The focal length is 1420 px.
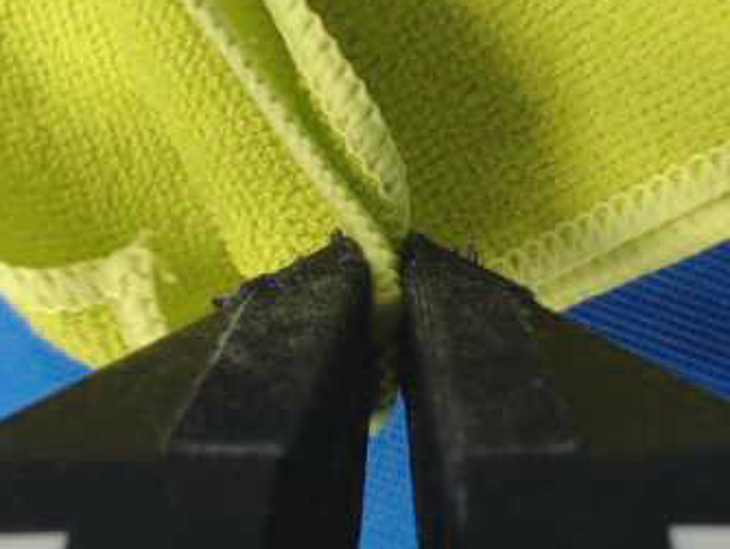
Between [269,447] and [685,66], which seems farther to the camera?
[685,66]

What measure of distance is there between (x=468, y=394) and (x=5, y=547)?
0.035 meters

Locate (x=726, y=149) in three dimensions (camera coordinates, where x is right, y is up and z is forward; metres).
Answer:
(0.041, 0.014, 0.161)

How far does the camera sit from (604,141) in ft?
0.549

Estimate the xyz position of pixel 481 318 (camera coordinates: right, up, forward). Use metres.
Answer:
(0.010, -0.004, 0.119)

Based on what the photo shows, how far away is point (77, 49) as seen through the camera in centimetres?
17.4

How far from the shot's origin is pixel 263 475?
0.280 ft

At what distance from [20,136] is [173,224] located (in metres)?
0.022

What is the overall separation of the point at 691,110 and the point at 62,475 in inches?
4.04

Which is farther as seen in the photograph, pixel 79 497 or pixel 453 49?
pixel 453 49

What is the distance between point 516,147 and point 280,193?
0.030m

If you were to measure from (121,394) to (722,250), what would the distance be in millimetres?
113

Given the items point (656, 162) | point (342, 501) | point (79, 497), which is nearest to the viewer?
point (79, 497)

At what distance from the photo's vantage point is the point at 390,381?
14.9cm

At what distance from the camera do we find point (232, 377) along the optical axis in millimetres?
105

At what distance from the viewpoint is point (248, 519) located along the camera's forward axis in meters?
0.081

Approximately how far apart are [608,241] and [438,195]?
2.1cm

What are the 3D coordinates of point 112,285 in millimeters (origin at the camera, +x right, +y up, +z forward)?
(-30, -1, 171)

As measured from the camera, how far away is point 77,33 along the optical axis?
0.174m

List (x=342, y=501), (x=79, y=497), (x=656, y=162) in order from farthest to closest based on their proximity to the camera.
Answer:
1. (x=656, y=162)
2. (x=342, y=501)
3. (x=79, y=497)

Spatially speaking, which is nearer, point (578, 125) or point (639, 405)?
point (639, 405)

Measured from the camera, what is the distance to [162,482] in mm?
84

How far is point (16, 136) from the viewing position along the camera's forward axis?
0.174 m
